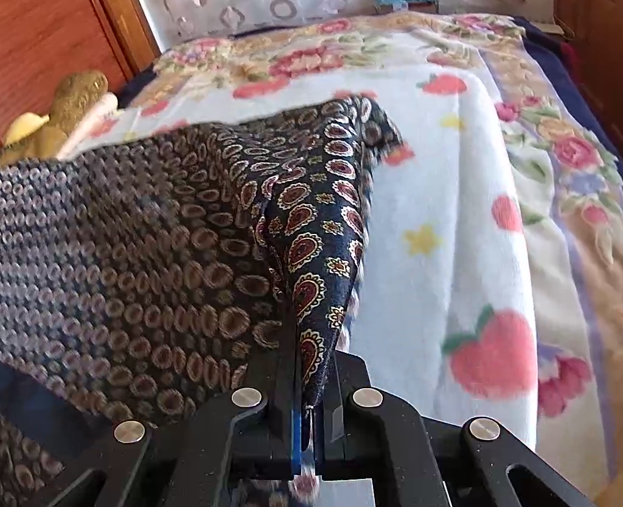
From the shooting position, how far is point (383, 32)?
1.15m

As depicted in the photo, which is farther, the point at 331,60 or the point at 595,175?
the point at 331,60

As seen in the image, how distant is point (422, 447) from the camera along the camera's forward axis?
65 millimetres

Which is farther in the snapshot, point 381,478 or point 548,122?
point 548,122

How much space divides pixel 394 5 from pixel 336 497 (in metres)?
1.99

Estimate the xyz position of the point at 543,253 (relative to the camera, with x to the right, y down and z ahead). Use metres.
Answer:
(0.379, 0.005, 0.530)

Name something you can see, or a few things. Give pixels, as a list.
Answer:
- white blanket [458,242]
- bed [490,193]

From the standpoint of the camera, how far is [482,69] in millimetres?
900

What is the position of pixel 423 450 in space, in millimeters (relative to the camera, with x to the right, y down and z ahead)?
(22, 39, 64)

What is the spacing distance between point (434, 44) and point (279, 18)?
1.24m

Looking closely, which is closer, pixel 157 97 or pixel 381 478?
pixel 381 478

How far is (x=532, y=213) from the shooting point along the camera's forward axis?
587 millimetres

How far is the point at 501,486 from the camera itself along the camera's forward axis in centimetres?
5.3

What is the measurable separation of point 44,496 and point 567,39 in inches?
87.02

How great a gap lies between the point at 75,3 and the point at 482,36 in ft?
4.82

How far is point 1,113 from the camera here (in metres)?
0.77

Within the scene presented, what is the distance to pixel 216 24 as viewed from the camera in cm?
196.0

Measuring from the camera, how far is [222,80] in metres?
1.15
